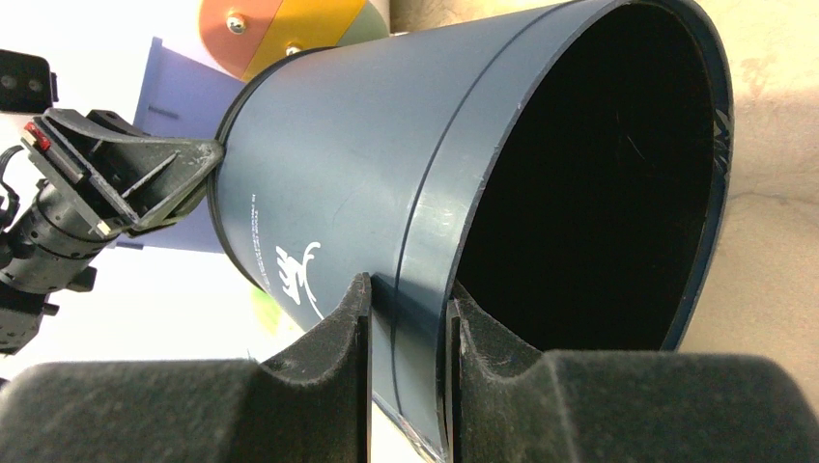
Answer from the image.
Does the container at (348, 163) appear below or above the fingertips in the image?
above

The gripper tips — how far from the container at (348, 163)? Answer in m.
0.050m

